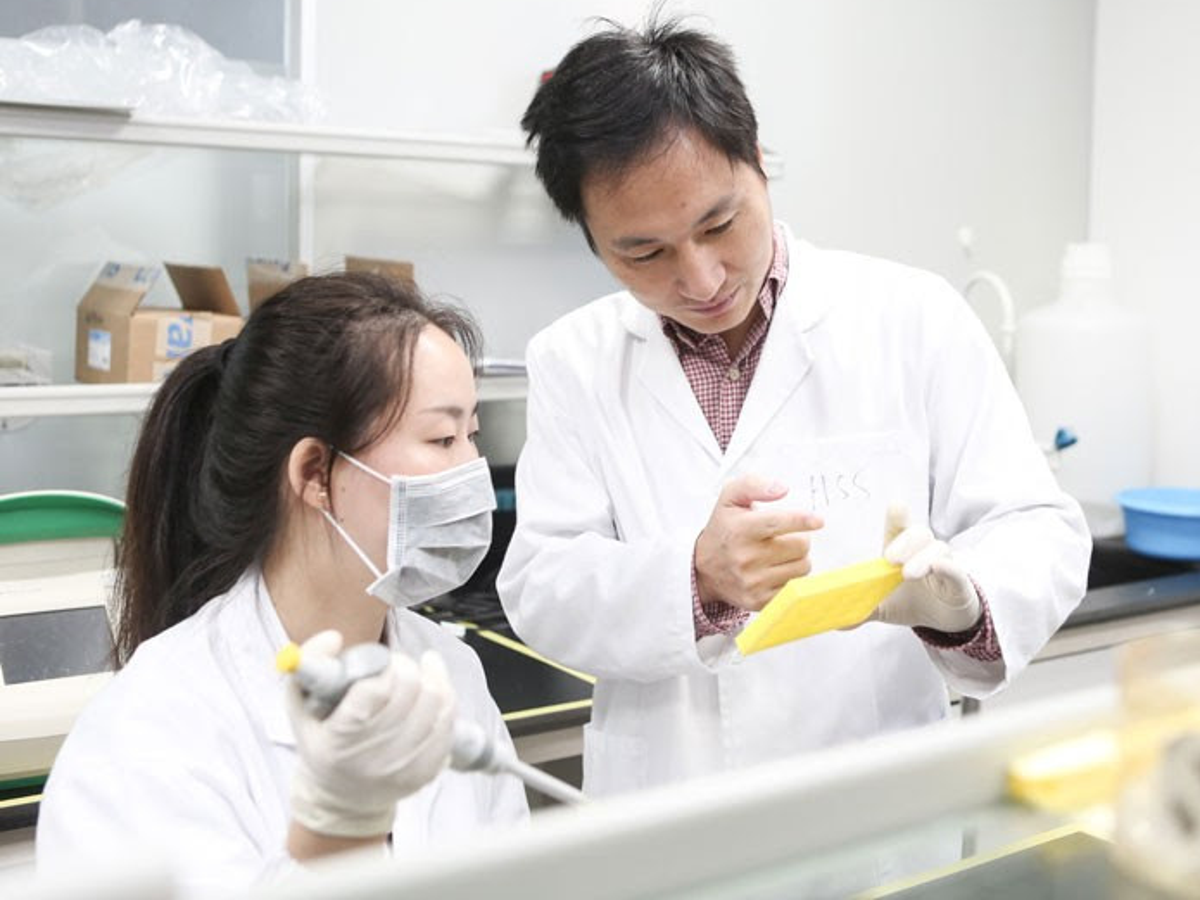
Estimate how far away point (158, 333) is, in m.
2.293
